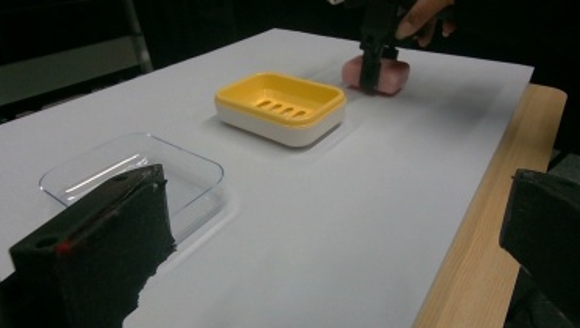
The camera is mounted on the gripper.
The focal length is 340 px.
### Is the surface at column 538, row 91 less than 30 cm away from where the picture was taken? Return a boolean.
False

### Which of the surface at column 263, row 192 and the surface at column 252, row 133 is at the greater distance from the camera?
The surface at column 252, row 133 is farther.

### camera to the surface at column 202, row 313 distance pls
Round it.
Close to 20 cm.

### Report the depth value at the surface at column 272, row 55. Round it.
It's 59 cm away.

### what depth is the surface at column 174, row 22 at
Round it.
Approximately 172 cm.

### What's the distance from my viewpoint to the surface at column 280, row 196? Round it.
Maybe 28 cm.

